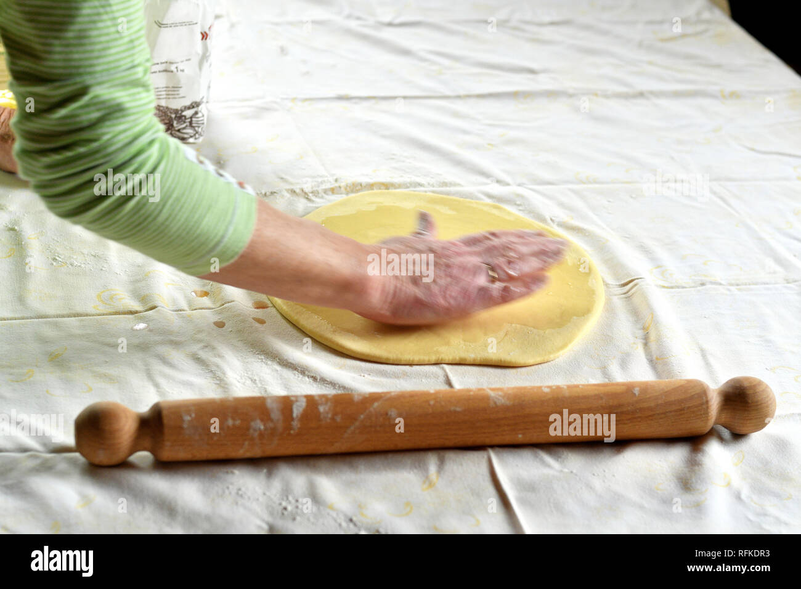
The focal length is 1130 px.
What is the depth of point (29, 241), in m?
1.000
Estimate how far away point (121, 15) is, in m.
0.736
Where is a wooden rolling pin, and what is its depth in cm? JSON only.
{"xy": [421, 420], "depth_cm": 81.6}
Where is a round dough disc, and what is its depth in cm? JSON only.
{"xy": [472, 333], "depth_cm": 93.8}
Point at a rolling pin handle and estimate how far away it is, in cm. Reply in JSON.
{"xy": [109, 434], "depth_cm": 77.3}
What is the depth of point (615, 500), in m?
0.811
